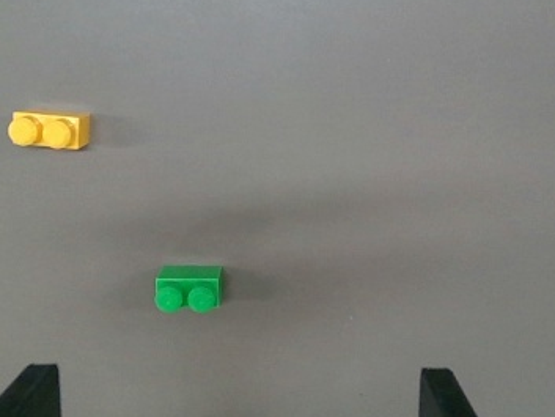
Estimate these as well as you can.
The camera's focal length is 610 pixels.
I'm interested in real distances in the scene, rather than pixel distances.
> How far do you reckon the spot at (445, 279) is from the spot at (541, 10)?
around 29.5 cm
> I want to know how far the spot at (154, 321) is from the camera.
around 67.0 cm
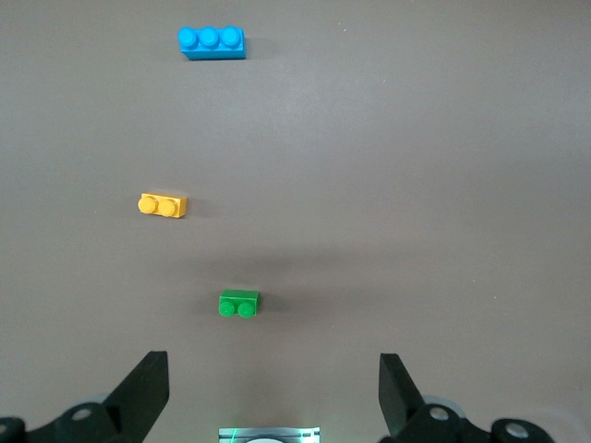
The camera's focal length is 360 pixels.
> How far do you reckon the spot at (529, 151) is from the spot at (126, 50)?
around 69.0 cm
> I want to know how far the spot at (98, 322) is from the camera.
around 64.8 cm
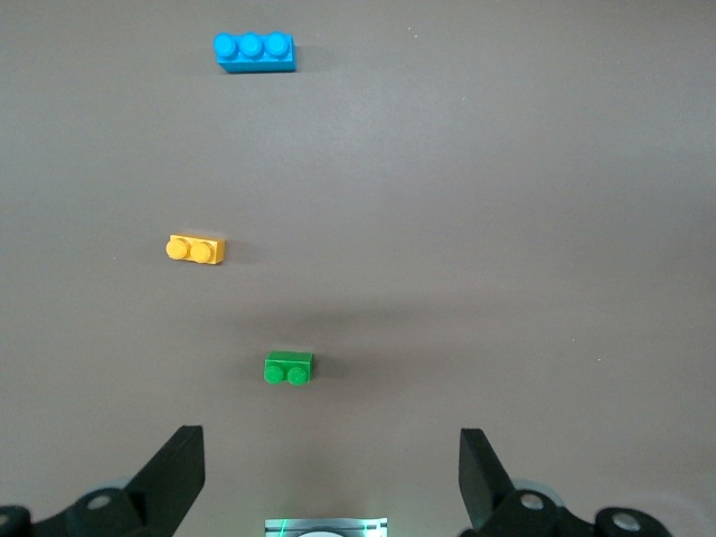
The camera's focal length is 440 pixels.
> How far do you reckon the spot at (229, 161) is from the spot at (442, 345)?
around 40.1 cm
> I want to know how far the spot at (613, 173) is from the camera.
around 60.5 cm
